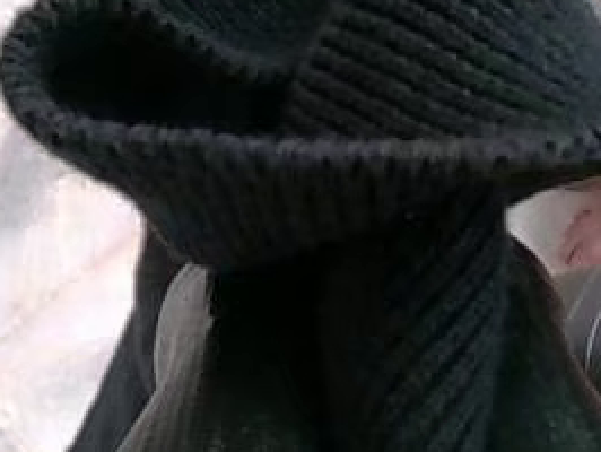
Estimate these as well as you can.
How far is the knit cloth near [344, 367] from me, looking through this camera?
roughly 6.0 centimetres
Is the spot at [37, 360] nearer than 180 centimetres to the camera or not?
yes
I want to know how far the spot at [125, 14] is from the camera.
roughly 6.7 centimetres
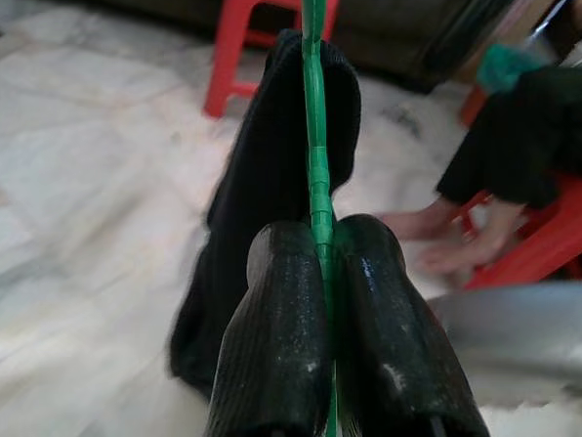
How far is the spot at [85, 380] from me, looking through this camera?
roughly 74.0 centimetres
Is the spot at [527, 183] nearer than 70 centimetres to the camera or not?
no
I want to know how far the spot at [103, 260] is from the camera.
roughly 87.7 centimetres
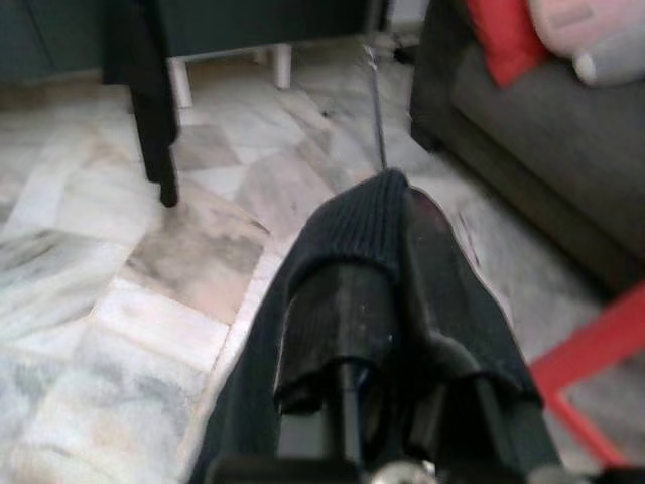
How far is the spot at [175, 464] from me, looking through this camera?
roughly 72.1 centimetres
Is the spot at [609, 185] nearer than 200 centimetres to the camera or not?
yes
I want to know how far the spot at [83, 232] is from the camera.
roughly 104.5 centimetres
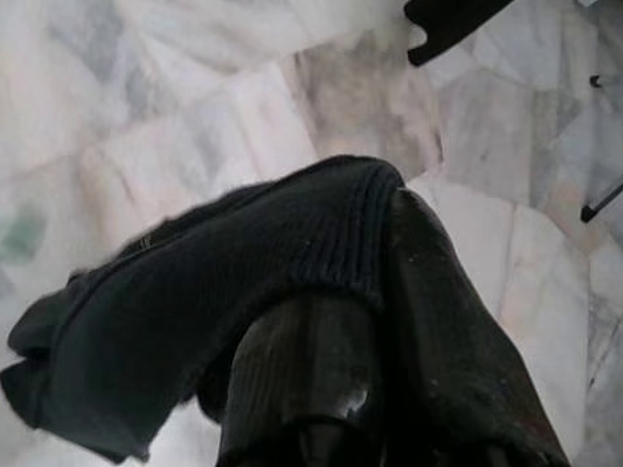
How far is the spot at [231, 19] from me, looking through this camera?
roughly 95.9 centimetres
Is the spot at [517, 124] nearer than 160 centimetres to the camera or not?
yes
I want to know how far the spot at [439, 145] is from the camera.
roughly 111.1 centimetres
